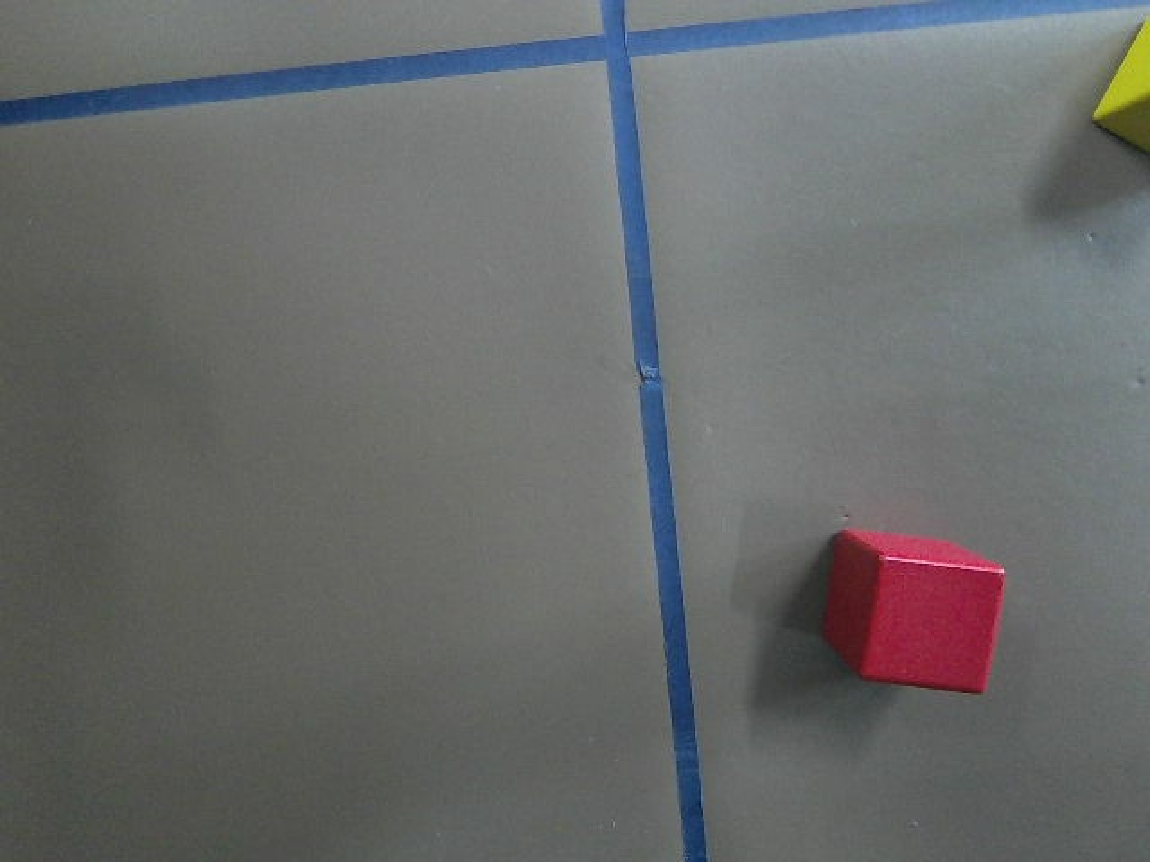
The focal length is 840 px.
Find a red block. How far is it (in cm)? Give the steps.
Position in the image: (915, 609)
Endpoints: (824, 600), (999, 621)
Size in pixels = √((999 − 824)² + (621 − 600)²) = 176 px
Physical size ≈ 6.7 cm
Depth = focal length × physical size / size in pixels = 840 × 6.7 / 176 = 32.0 cm
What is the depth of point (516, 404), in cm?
34.9
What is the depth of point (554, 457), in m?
0.351
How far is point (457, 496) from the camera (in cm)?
35.2
